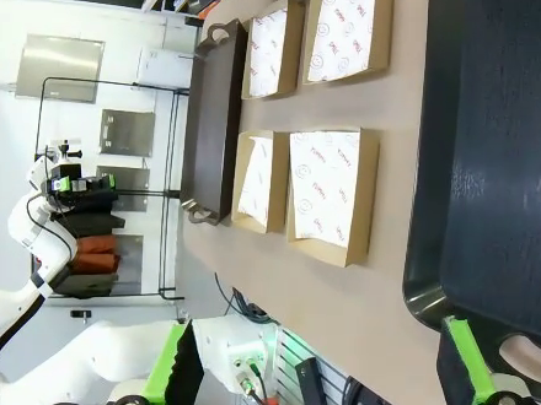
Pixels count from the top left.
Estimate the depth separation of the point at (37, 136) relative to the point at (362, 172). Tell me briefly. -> 317.7 centimetres more distance.
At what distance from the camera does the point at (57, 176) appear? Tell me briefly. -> Approximately 83.9 centimetres.
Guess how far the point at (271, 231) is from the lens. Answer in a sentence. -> I'd estimate 61.3 centimetres.
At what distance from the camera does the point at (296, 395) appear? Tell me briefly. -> 83.4 centimetres, roughly.
